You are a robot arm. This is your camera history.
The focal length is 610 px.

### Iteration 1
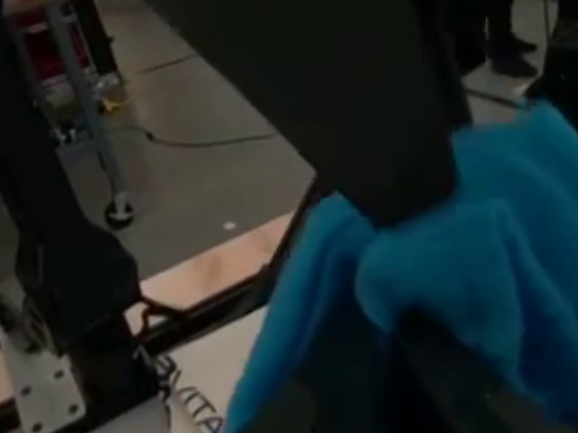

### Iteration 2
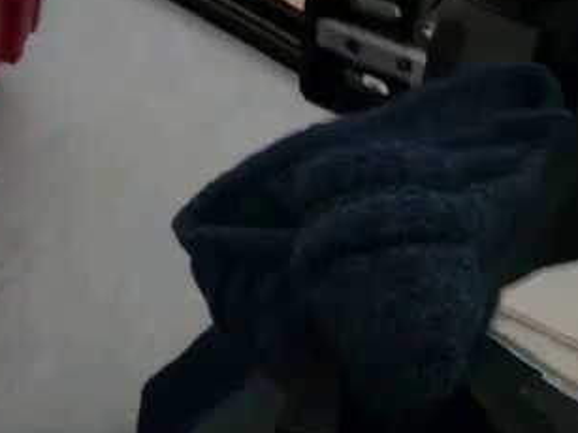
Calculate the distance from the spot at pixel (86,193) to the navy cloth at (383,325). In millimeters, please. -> approx. 361 mm
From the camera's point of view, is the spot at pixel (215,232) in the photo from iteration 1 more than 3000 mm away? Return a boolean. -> false
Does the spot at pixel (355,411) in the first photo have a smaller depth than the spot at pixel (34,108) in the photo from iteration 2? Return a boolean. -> true
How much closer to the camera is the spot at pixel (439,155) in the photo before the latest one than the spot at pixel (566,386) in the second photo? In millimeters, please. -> 353 mm
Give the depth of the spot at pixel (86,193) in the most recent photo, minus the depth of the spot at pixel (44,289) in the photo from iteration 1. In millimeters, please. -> -69 mm
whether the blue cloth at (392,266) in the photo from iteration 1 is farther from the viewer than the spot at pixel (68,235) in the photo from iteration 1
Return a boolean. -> false
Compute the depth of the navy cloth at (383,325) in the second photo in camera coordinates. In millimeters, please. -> approx. 83 mm
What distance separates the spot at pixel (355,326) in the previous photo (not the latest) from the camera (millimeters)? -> approx. 92 mm
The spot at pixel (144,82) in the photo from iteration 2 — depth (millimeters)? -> approx. 497 mm
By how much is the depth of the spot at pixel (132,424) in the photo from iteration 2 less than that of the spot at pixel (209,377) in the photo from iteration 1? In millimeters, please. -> 173 mm
